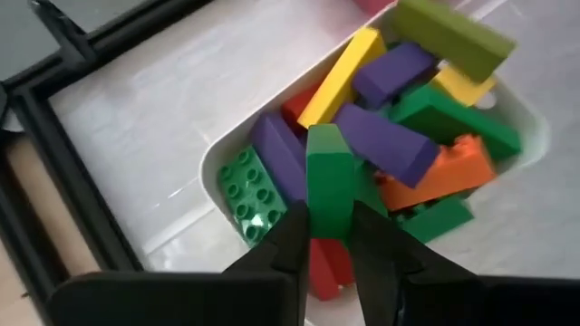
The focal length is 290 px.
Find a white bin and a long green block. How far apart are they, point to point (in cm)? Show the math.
White bin: at (508, 114), depth ≈ 20.1 cm
Long green block: at (329, 154), depth ≈ 8.9 cm
Offset across the image ≈ 14.2 cm
Depth offset = 20.1 − 8.9 = 11.2 cm
Distance = √(offset across the image² + depth offset²) = √(14.2² + 11.2²) = 18.1 cm
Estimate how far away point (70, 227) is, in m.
0.251
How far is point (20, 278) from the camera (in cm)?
23.3
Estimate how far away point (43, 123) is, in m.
0.251
